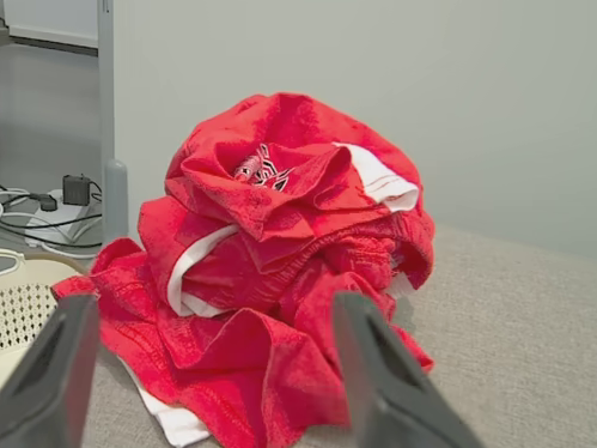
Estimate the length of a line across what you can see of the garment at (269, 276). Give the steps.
Actual size ≈ 19.4 cm
Opposite edges: (162, 401), (388, 141)
Apparent size = √((388 − 162)² + (401 − 141)²) = 344 px
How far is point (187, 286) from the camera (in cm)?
31.3
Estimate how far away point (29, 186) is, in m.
1.501
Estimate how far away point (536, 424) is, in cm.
28.8
